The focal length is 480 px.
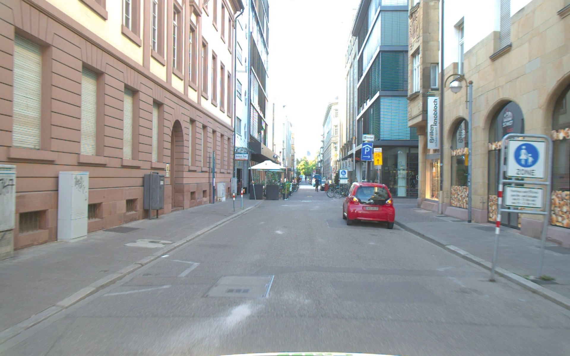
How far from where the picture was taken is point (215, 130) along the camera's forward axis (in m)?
28.8

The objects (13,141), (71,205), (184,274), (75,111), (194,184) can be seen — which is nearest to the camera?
(184,274)

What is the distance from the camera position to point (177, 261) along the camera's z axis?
933cm

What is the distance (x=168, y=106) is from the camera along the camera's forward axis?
1893cm

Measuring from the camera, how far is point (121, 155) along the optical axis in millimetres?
14081

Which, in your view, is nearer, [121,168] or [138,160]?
[121,168]

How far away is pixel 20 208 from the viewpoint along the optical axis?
354 inches

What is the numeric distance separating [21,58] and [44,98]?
92 cm

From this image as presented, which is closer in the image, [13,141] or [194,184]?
[13,141]

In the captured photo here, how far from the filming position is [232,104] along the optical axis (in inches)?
1385

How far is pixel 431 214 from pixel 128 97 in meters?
12.9

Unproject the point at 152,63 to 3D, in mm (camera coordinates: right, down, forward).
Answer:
(-4876, -3769, 17036)

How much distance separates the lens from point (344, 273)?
8.22 meters

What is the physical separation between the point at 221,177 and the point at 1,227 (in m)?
22.7

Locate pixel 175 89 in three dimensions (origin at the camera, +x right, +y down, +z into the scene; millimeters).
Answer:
(-4761, -3416, 19983)

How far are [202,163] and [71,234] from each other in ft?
52.3

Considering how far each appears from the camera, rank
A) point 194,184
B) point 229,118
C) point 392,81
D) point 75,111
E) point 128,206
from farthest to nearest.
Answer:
point 392,81
point 229,118
point 194,184
point 128,206
point 75,111

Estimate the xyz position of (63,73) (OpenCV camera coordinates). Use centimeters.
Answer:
(-505, -217, 1072)

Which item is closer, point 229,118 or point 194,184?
point 194,184

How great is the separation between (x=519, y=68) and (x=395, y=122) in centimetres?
2330

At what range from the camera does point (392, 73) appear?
120 ft

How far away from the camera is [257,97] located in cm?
5174

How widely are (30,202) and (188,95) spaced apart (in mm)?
13130
